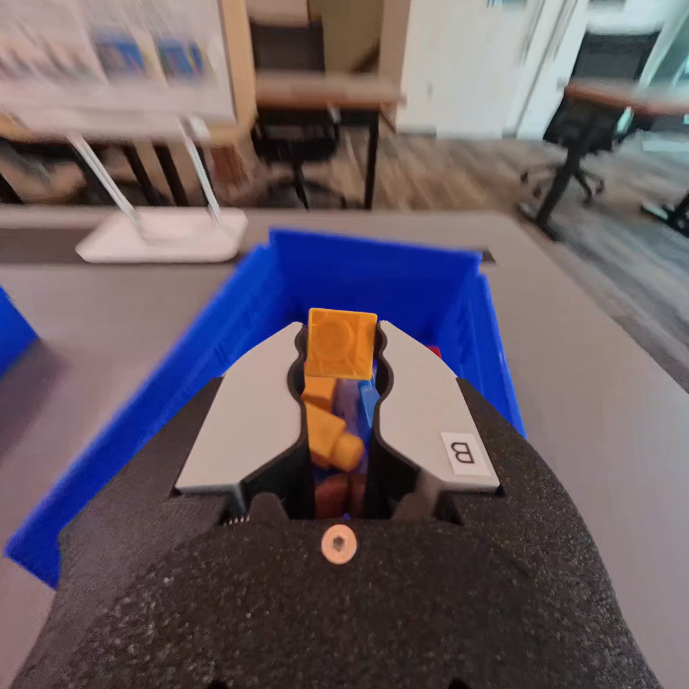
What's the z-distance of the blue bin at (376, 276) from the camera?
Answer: ~306 millimeters
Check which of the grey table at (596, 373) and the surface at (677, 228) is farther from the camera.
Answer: the surface at (677, 228)
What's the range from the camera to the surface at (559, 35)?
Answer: ~3284 millimeters
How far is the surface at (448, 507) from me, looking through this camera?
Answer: ~62 millimeters
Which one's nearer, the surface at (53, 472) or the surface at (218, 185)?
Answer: the surface at (53, 472)
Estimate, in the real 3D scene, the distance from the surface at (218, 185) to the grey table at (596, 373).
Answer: ~2920 millimeters
